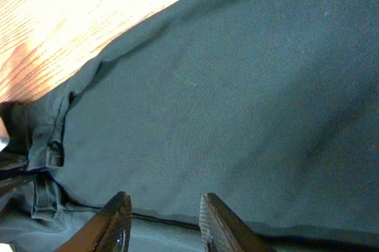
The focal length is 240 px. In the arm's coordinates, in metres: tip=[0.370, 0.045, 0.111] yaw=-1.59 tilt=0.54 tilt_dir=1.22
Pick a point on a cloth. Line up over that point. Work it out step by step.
Cloth: pixel (242, 95)
Spot straight below the gripper: (239, 127)
Gap right in the image: about 0.000 m
Gap up in the image: about 0.027 m
Image right, in the arm's axes = (cos(yaw), sin(yaw)) = (cos(-1.59), sin(-1.59)) = (-0.019, -1.000)
Image up, in the arm's axes = (-sin(yaw), cos(yaw)) = (1.000, -0.019)
Move = gap right * image right + gap up * image up = 0.000 * (-0.019, -1.000) + 0.027 * (1.000, -0.019) = (0.027, -0.001) m
New position = tip + move = (0.370, 0.045) + (0.027, -0.001) = (0.397, 0.044) m
Distance to move = sqrt(0.027^2 + (-0.001)^2) = 0.027 m
Lined up before moving (within 0.02 m)? 0.027 >= 0.02, so no
